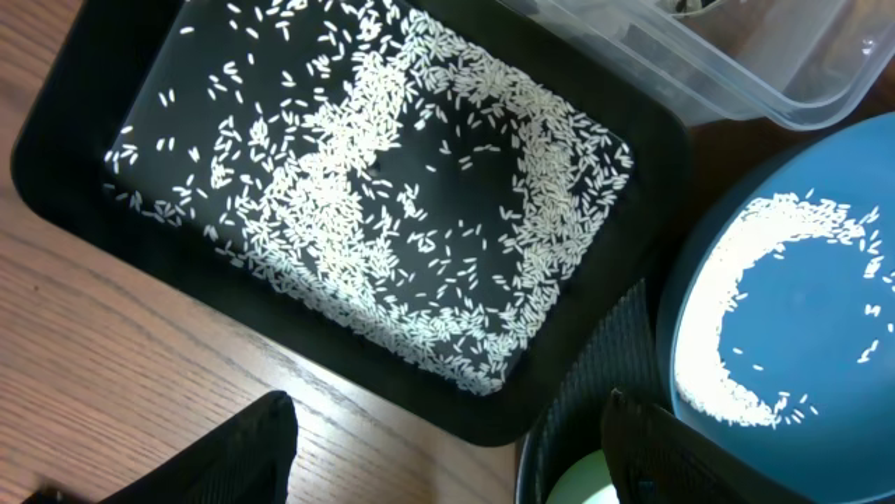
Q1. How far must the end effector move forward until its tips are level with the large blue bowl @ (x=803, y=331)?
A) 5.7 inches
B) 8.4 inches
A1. A

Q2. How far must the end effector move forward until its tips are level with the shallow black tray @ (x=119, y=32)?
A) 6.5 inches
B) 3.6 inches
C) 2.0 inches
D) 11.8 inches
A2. A

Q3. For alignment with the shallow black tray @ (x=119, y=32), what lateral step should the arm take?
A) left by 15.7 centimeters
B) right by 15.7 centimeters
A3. A

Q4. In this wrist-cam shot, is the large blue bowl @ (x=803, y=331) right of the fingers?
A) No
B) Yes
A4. B

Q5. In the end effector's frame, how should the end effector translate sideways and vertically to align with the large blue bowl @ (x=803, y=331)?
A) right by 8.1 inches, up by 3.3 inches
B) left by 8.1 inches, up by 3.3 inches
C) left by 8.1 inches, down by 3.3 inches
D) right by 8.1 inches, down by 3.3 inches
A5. D

